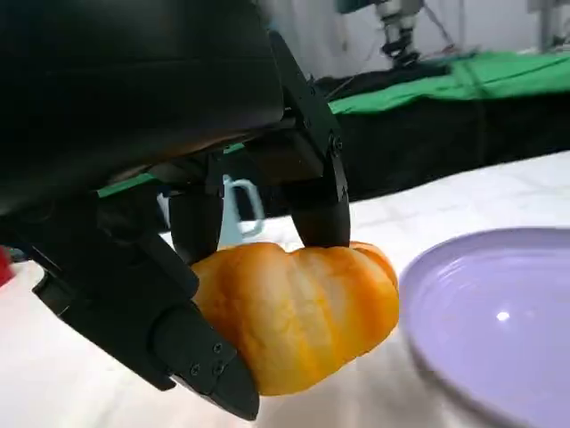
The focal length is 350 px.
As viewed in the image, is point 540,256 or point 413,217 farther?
point 413,217

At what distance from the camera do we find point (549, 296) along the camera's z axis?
256mm

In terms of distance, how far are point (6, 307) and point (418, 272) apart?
48.0 cm

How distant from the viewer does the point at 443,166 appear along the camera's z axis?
0.773 meters

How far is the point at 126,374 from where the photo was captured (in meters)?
0.275

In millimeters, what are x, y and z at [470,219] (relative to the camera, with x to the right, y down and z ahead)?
(207, 5, 400)

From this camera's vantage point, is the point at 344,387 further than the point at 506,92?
No

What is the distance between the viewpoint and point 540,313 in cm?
24.4

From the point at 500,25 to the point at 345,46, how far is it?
817 mm

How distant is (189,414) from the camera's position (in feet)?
0.746

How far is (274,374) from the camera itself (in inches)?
4.40

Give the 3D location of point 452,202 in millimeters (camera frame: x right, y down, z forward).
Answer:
(212, -16, 454)

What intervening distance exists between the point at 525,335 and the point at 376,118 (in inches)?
23.46

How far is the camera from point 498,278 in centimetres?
28.0

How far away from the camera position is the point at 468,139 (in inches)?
29.44

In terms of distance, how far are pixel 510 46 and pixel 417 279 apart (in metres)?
2.072

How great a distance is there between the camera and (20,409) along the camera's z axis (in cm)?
26.1

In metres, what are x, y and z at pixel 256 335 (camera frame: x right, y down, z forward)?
(-0.010, 0.039, 0.112)

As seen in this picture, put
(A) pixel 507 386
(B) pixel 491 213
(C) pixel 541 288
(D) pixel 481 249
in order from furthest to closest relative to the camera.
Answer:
(B) pixel 491 213 > (D) pixel 481 249 > (C) pixel 541 288 > (A) pixel 507 386

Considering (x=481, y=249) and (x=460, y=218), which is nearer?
(x=481, y=249)

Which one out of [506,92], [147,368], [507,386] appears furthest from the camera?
[506,92]

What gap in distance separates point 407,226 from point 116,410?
13.28 inches

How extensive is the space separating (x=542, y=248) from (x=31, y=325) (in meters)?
0.508
